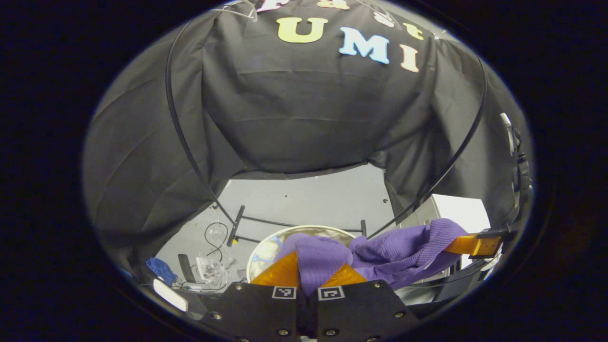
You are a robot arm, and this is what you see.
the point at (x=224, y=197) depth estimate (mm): 1052
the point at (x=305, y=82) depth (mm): 761
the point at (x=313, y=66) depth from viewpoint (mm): 683
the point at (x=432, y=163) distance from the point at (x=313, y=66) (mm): 1163
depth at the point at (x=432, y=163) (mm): 880
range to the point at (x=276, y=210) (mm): 997
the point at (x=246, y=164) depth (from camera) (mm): 1219
